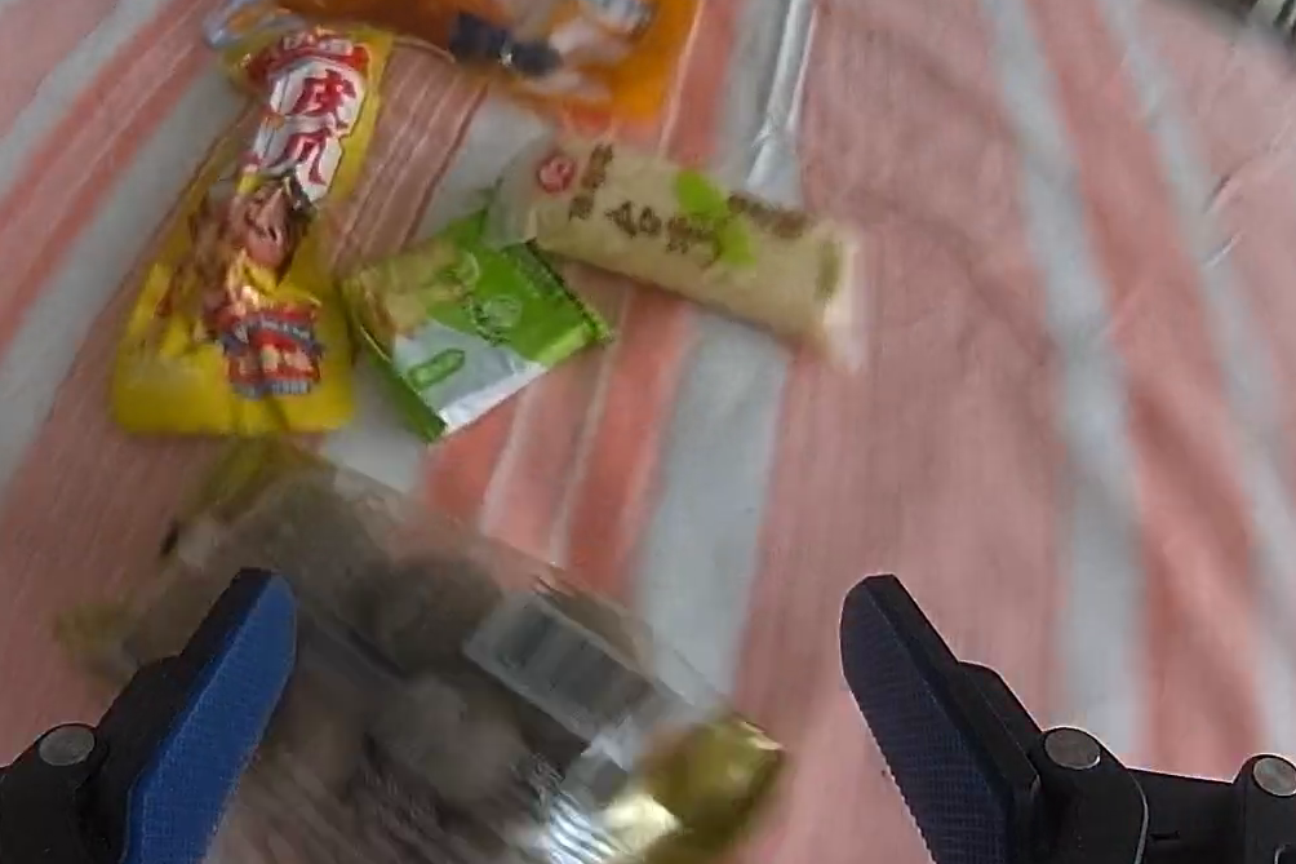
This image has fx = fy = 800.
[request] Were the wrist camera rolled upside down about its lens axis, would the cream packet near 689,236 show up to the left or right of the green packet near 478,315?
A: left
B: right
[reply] A
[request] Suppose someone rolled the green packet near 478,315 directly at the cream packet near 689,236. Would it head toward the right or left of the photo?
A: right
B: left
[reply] A
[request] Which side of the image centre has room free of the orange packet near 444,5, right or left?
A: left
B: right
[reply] B
